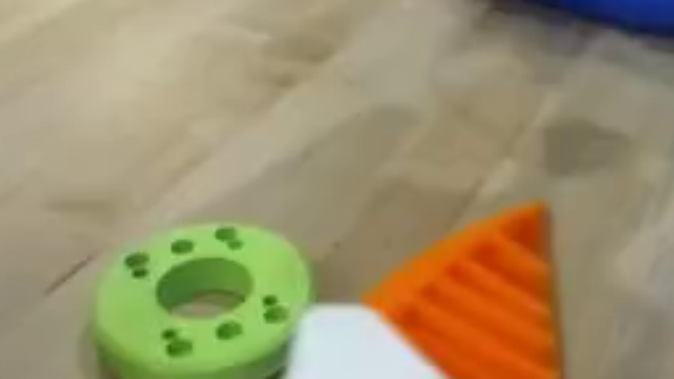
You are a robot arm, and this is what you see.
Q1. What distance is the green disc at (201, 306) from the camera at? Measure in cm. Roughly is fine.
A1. Roughly 41 centimetres.

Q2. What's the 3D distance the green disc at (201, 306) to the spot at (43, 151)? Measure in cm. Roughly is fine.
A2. Roughly 16 centimetres.

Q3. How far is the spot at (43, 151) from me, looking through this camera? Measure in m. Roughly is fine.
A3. Roughly 0.52 metres.

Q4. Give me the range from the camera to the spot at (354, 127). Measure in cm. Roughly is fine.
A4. Roughly 53 centimetres.

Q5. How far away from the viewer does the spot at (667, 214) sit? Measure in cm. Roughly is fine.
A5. Roughly 46 centimetres.

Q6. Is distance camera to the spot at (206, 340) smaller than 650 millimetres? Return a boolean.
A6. True

